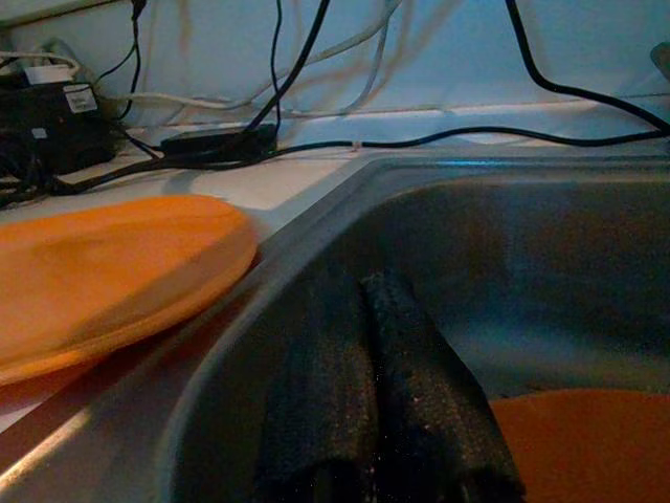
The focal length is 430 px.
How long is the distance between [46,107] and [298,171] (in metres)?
0.36

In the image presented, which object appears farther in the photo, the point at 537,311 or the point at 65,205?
the point at 65,205

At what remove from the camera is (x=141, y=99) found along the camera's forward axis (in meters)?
0.58

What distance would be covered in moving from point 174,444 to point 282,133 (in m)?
0.42

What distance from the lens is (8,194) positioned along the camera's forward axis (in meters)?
0.44

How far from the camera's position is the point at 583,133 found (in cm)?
37.2

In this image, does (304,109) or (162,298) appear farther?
(304,109)

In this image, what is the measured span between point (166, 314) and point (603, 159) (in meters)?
0.33

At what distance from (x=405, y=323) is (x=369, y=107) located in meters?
0.43

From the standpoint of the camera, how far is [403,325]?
2.86 inches

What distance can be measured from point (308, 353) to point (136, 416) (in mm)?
106

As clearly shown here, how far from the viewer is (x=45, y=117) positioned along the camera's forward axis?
529 millimetres

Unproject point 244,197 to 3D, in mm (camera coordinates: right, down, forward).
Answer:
(-80, -43, 370)

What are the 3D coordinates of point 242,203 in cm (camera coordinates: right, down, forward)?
(-7.9, -3.6, 35.6)

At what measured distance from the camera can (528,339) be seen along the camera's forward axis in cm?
36.3

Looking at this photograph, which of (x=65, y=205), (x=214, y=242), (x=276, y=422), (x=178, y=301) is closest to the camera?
(x=276, y=422)

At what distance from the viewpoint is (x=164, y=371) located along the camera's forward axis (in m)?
0.16

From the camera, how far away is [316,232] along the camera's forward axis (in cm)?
27.9

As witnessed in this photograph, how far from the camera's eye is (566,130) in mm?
379

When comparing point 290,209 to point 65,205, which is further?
point 65,205

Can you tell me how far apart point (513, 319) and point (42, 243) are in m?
0.37

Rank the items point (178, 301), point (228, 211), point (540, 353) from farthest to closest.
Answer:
point (540, 353) > point (228, 211) > point (178, 301)

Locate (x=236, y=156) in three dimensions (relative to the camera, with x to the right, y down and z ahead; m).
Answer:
(-0.115, -0.104, 0.488)
